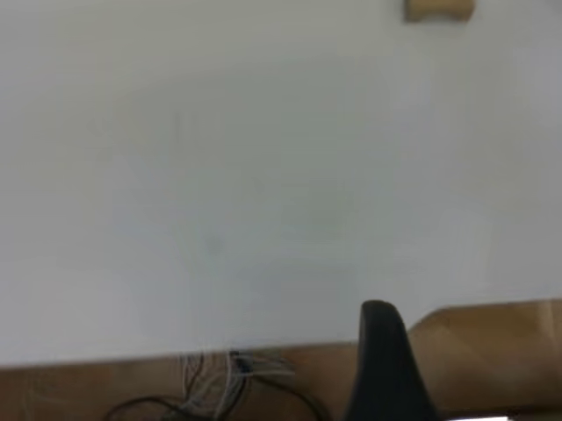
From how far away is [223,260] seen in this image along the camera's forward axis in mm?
504

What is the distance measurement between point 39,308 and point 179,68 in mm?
271

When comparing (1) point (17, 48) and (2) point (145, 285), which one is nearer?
(2) point (145, 285)

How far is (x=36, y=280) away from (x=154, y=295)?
0.384 ft

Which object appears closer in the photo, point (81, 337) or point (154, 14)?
point (81, 337)

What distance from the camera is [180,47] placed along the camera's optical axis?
1.831ft

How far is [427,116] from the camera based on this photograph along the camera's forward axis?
1.697ft

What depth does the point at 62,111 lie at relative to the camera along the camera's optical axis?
55.5 centimetres

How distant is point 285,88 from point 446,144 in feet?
0.543

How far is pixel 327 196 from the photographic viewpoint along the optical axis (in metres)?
0.509

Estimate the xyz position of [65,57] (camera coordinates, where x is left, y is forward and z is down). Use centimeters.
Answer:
(23.2, 56.8, -16.7)

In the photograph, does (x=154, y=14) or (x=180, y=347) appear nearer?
(x=180, y=347)

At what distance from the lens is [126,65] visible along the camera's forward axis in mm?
560

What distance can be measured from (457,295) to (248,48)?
316 millimetres

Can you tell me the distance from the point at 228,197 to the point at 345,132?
130mm

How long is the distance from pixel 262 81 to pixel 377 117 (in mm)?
121

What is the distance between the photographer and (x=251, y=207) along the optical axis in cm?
51.3

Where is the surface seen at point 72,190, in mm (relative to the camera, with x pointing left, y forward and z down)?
(211, 534, -26)

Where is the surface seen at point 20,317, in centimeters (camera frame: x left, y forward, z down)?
(25.0, 51.0, 9.4)

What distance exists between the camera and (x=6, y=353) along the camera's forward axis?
0.503 m

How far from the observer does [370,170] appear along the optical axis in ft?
1.675
